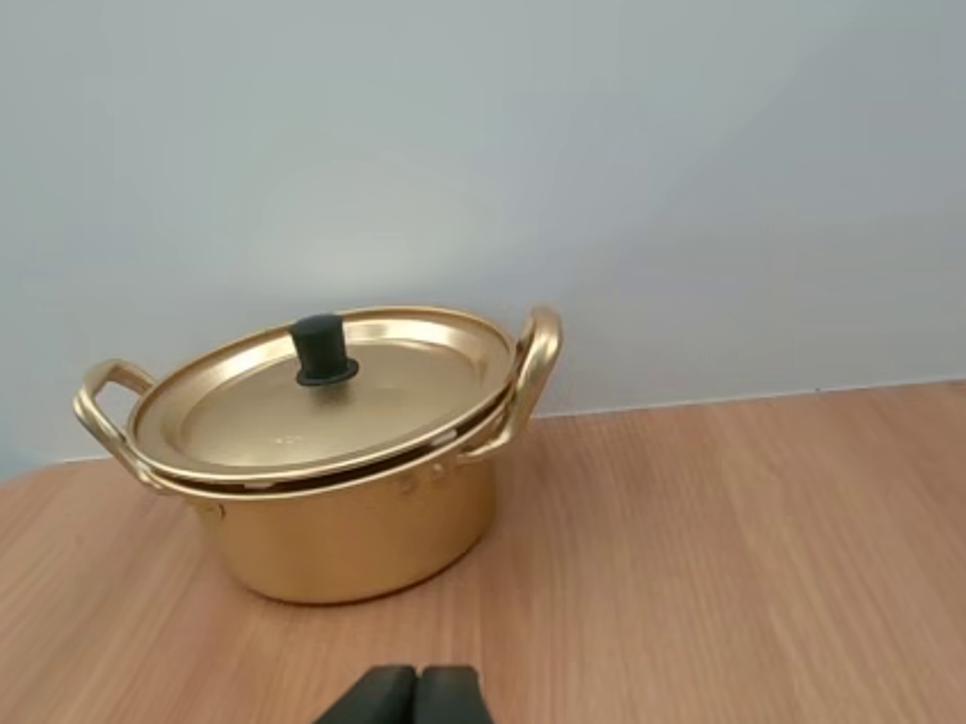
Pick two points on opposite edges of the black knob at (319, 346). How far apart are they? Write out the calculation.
Actual span ≈ 2.9 cm
Edge pixels: (312, 316), (329, 384)
Span in the image = √((329 - 312)² + (384 - 316)²) = 70 px
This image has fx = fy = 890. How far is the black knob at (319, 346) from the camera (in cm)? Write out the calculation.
Depth = focal length × actual span / span in the image = 890 × 2.9 / 70 = 36.9 cm
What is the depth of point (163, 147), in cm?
42.6
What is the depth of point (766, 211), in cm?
43.2
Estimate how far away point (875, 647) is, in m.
0.311
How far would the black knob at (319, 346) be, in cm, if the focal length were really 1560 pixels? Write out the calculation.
Depth = focal length × actual span / span in the image = 1560 × 2.9 / 70 = 64.6 cm
